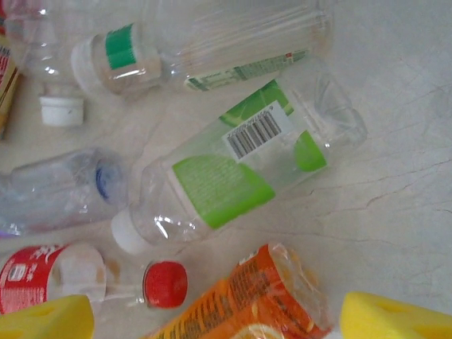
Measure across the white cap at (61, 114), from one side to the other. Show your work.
Physical size: about 2.2 cm
Edges: (61, 97), (61, 126)
Size in pixels = 126 - 97 = 29 px
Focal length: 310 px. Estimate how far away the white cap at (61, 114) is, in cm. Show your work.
Depth = focal length * physical size / size in pixels = 310 * 2.2 / 29 = 23.5 cm
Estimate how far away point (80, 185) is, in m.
0.217
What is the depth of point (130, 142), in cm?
24.8
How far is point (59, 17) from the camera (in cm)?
22.7
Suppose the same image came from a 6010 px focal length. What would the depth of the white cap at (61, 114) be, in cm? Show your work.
Depth = focal length * physical size / size in pixels = 6010 * 2.2 / 29 = 455.9 cm
